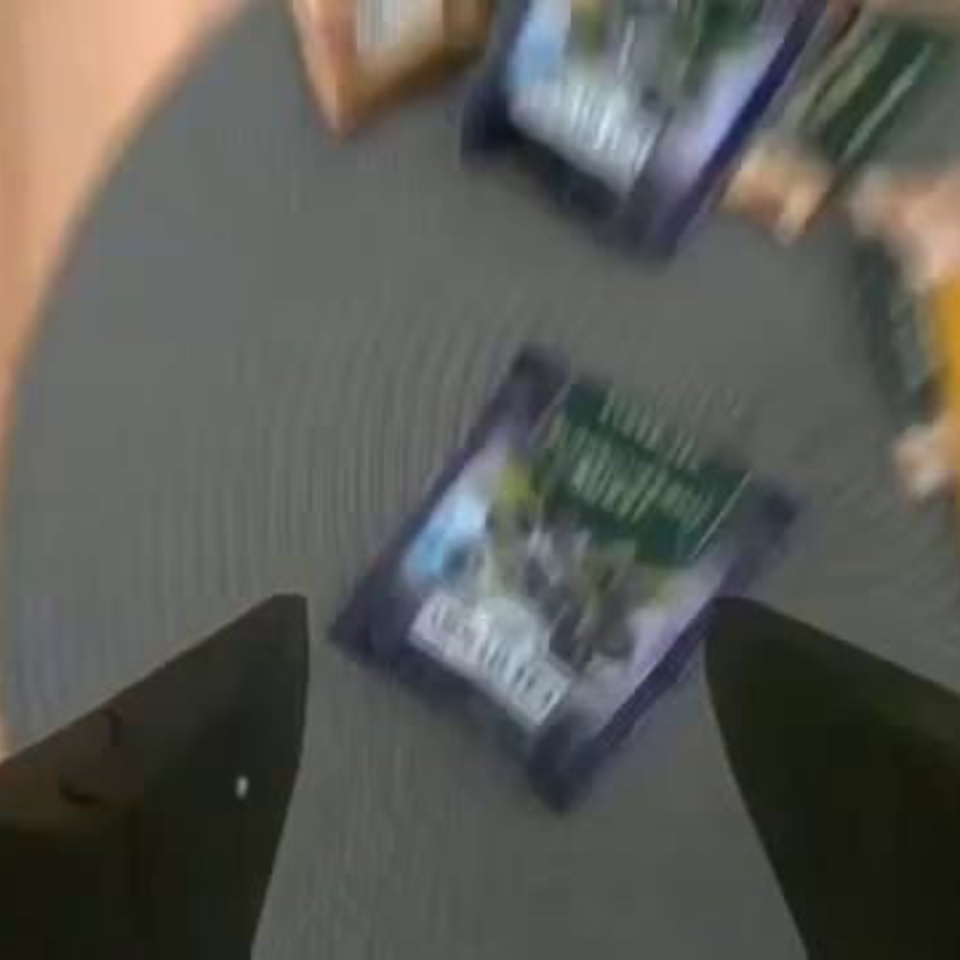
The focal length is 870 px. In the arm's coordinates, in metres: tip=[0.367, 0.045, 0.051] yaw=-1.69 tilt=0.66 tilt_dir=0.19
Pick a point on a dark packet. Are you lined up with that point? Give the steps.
Dark packet: at (564, 572)
Where the gripper would land if it went straight down: (564, 663)
Error right in the image: about 0.001 m
Error up in the image: about 0.018 m
Image right, in the arm's axes = (cos(yaw), sin(yaw)) = (cos(-1.69), sin(-1.69)) = (-0.119, -0.993)
Image up, in the arm's axes = (-sin(yaw), cos(yaw)) = (0.993, -0.119)
Move = error right * image right + error up * image up = 0.001 * (-0.119, -0.993) + 0.018 * (0.993, -0.119) = (0.018, -0.003) m
New position = tip + move = (0.367, 0.045) + (0.018, -0.003) = (0.385, 0.042) m
Length of the move = sqrt(0.018^2 + (-0.003)^2) = 0.018 m
Lined up (within 0.02 m)? 0.018 < 0.02, so yes
